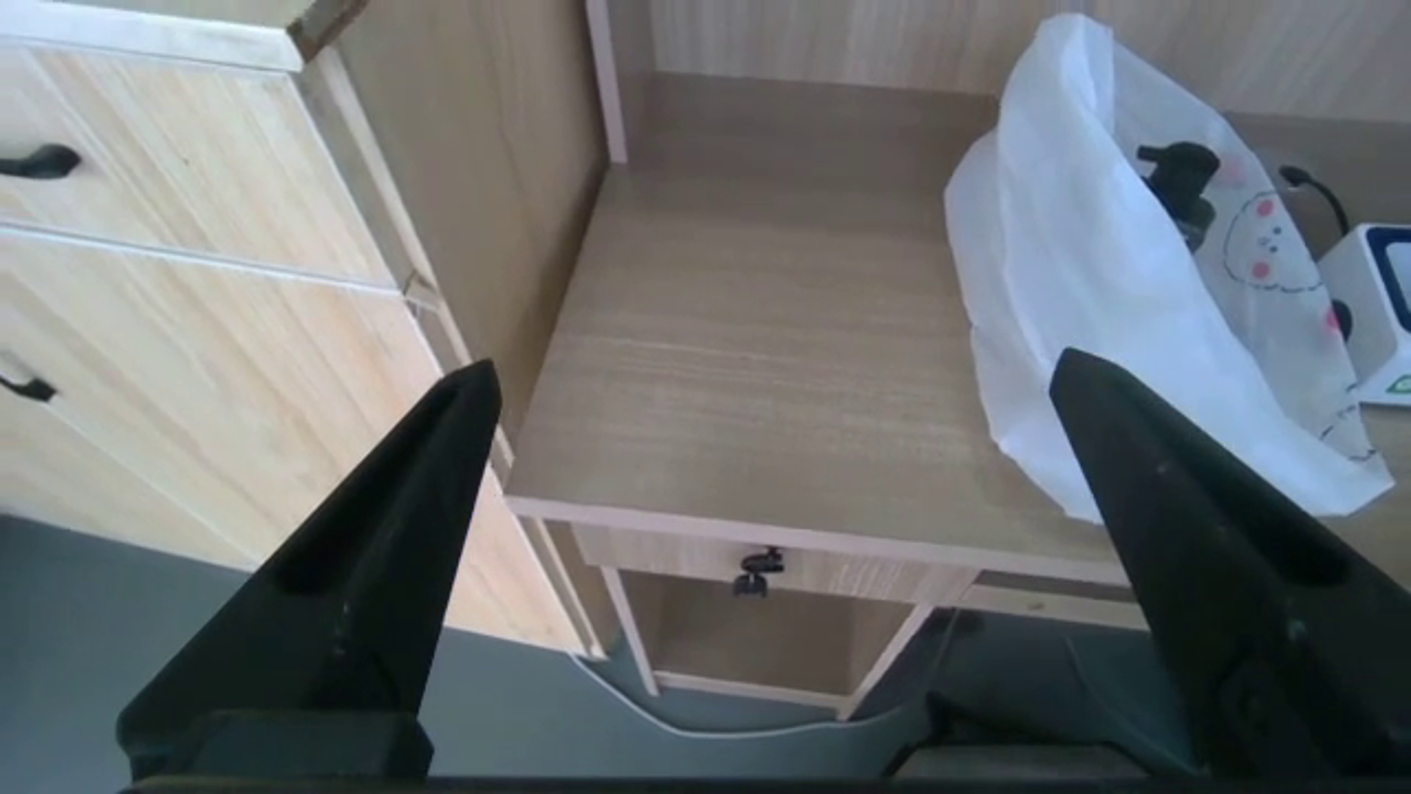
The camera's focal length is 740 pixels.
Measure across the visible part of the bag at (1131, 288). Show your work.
Real size ≈ 21.4 cm
Opposite edges: (974, 343), (1297, 232)
Apparent size = sqrt((1297 - 974)^2 + (343 - 232)^2) = 342 px
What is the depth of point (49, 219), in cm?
39.8
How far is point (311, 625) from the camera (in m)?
0.078
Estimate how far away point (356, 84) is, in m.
0.305
